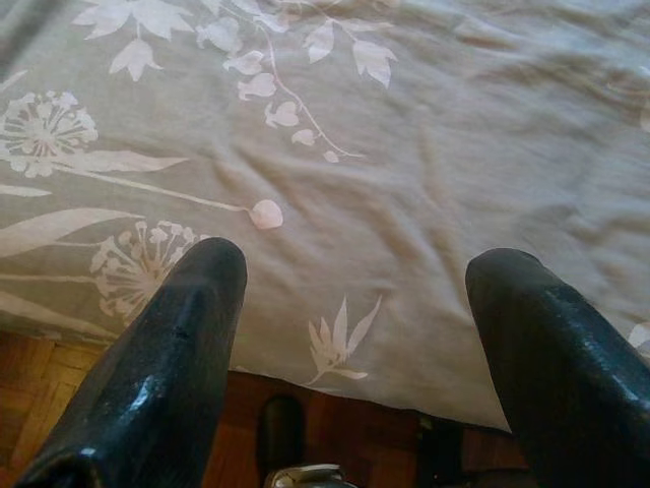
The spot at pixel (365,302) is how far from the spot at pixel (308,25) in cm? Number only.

21.4

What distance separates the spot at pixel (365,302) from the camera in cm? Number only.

28.3

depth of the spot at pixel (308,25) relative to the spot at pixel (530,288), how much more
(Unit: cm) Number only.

23.7

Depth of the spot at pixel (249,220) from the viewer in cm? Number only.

27.7

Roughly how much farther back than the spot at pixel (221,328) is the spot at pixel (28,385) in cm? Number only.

54.4

